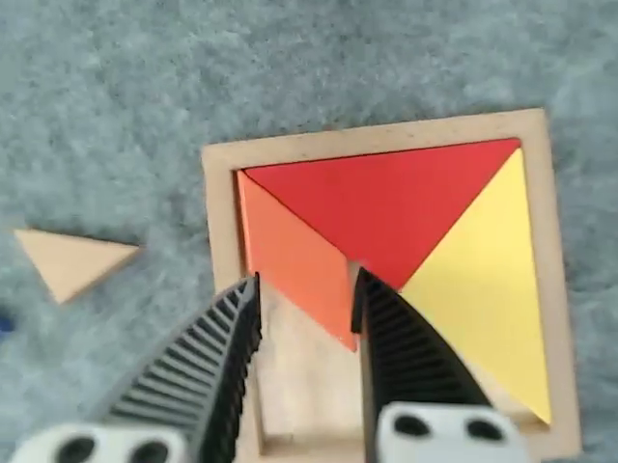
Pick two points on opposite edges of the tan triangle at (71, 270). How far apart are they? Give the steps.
Physical span ≈ 2.3 cm
Opposite edges: (67, 301), (77, 237)
Span in the image = sqrt((77 - 67)^2 + (301 - 237)^2) = 65 px
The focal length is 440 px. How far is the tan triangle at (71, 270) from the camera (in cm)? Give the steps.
Depth = focal length * physical span / span in the image = 440 * 2.3 / 65 = 15.6 cm
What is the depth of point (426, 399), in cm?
8.1
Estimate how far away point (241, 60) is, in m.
0.17
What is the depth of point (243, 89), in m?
0.17
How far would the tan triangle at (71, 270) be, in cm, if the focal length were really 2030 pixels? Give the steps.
Depth = focal length * physical span / span in the image = 2030 * 2.3 / 65 = 71.8 cm
